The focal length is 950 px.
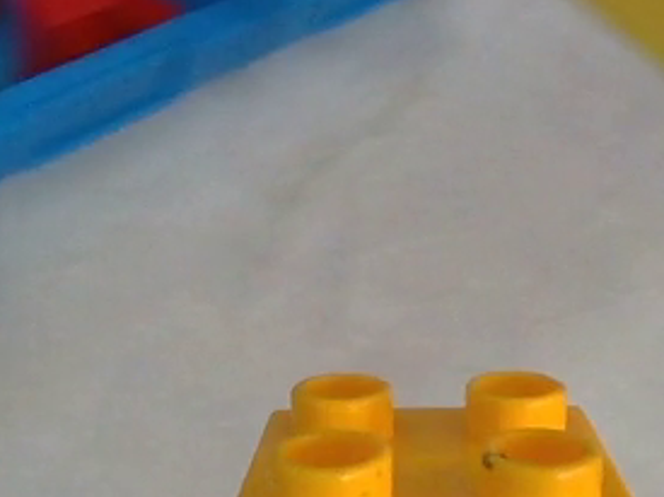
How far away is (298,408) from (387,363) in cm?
32.3

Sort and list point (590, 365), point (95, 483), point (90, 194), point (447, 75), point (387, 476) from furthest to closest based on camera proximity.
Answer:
point (447, 75)
point (590, 365)
point (90, 194)
point (95, 483)
point (387, 476)

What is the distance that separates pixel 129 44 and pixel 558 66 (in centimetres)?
25.0

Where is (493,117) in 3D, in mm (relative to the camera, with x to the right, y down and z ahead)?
(84, -67, 492)

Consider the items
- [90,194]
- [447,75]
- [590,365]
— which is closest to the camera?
[90,194]

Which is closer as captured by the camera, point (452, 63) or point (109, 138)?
point (109, 138)

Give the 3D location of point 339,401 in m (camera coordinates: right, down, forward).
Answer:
(0.001, 0.014, 0.083)

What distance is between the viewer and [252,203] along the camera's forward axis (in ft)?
1.394

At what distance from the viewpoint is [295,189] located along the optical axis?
0.435 m

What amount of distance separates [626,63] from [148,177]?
0.287 meters

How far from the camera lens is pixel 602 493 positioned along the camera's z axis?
7.2 centimetres

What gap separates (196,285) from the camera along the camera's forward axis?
15.67 inches

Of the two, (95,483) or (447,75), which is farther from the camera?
(447,75)

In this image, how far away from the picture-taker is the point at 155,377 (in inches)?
14.69

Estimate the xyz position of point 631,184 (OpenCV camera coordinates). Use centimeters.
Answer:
(16.0, -3.4, 49.9)

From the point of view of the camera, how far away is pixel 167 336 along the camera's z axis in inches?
15.10

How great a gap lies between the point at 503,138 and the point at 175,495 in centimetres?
24.8

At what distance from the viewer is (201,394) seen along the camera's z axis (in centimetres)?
37.5

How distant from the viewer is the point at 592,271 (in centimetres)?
46.2

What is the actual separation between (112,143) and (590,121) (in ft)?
0.827

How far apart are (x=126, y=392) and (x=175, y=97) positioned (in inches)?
5.02

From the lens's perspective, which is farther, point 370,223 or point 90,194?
point 370,223

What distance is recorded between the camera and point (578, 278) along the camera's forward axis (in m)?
0.457
